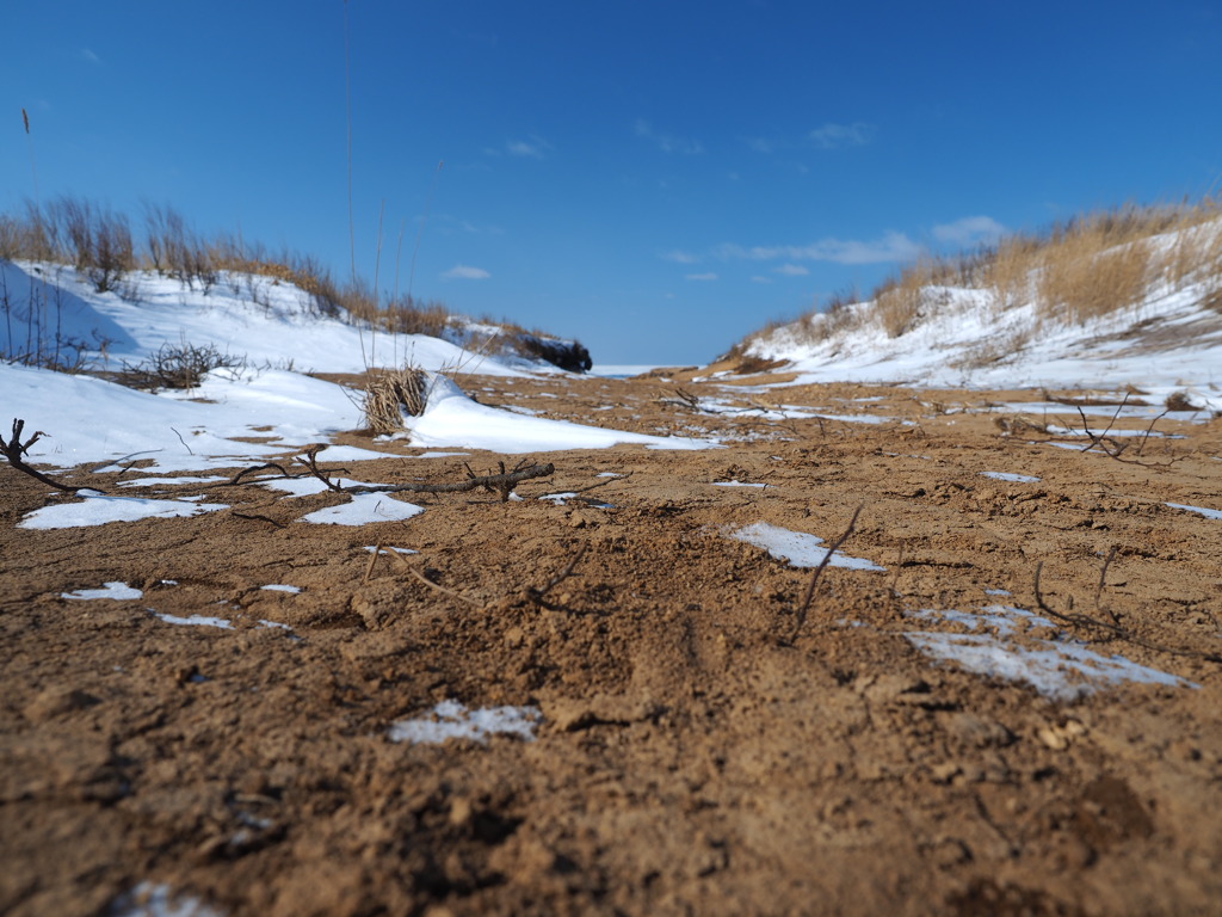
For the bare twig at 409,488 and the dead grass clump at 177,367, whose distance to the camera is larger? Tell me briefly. It's the dead grass clump.
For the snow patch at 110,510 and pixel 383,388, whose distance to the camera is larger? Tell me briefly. It's pixel 383,388.
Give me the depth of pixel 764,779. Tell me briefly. Its depth is about 0.74 m.
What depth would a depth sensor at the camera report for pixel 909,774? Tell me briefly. It's roughly 0.75 m from the lens.
